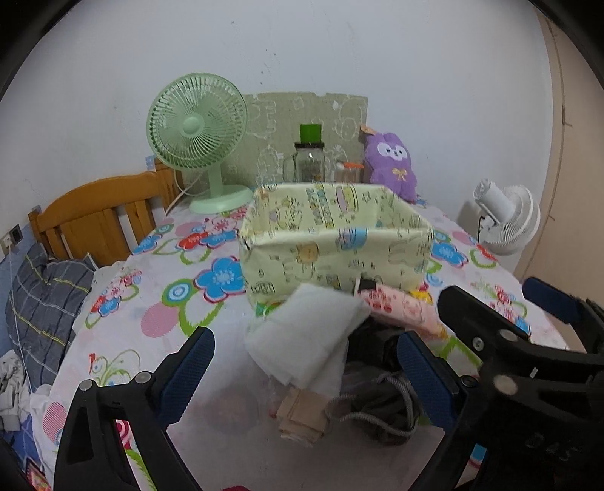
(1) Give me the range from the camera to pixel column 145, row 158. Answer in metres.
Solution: 0.542 m from the camera.
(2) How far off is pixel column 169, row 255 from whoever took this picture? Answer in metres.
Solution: The depth is 0.355 m.
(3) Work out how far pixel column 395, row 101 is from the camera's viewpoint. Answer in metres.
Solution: Maybe 0.533 m.
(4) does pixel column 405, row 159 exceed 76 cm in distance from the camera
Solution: No
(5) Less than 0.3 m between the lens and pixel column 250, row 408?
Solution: Yes
